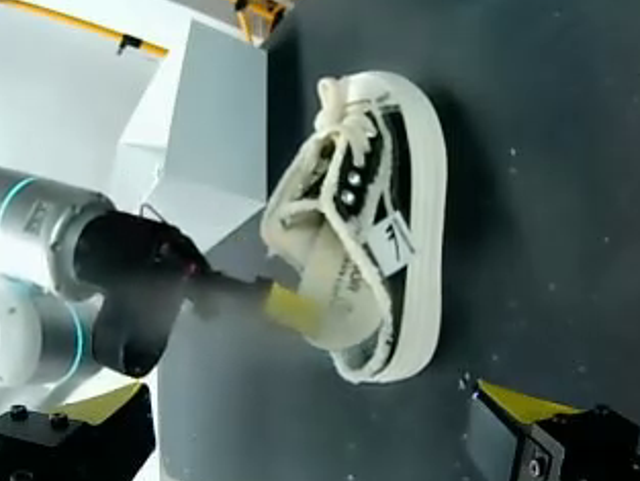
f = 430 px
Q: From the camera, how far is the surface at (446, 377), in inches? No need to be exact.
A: Around 11 inches.
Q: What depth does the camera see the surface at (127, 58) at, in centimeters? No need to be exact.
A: Around 176 centimeters.
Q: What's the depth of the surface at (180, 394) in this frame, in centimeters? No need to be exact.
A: Around 65 centimeters.
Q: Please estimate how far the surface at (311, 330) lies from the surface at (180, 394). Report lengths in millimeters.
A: Around 471 millimeters.
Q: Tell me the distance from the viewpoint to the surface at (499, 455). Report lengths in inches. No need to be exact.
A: Around 3 inches.
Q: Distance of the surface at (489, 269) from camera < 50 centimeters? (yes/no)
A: Yes.
